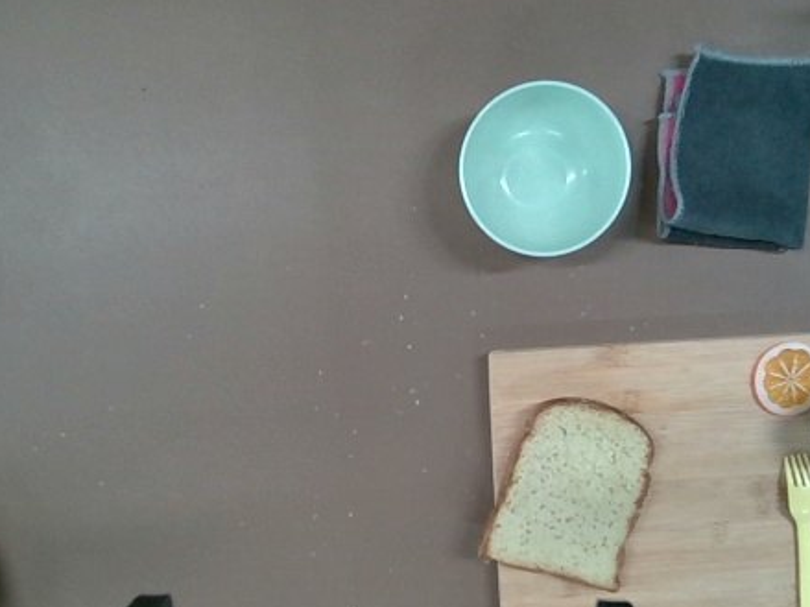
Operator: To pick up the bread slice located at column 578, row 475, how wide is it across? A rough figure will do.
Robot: Probably around 4in.
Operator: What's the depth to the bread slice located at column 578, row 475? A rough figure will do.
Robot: Approximately 22in.
